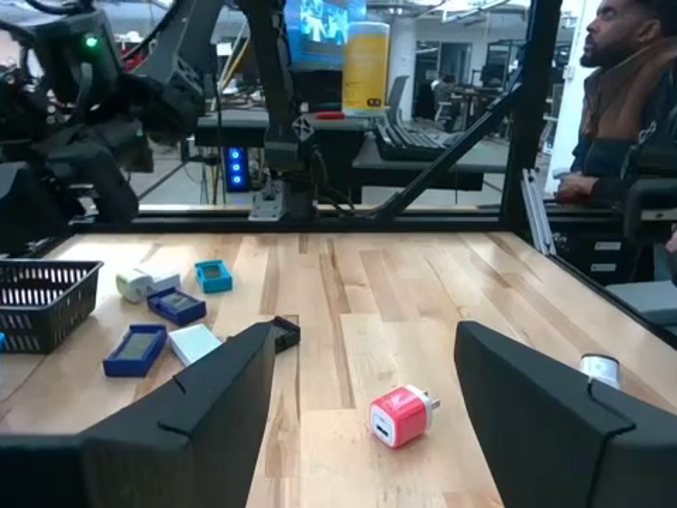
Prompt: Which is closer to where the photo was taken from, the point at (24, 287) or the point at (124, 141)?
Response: point at (124, 141)

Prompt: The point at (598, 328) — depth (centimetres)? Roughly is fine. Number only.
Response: 49

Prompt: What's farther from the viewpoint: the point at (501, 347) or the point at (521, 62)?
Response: point at (521, 62)

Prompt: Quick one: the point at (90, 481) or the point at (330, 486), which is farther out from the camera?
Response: point at (330, 486)

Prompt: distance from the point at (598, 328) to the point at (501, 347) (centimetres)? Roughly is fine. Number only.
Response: 47

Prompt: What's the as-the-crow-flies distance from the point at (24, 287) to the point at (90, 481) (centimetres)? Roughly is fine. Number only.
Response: 55

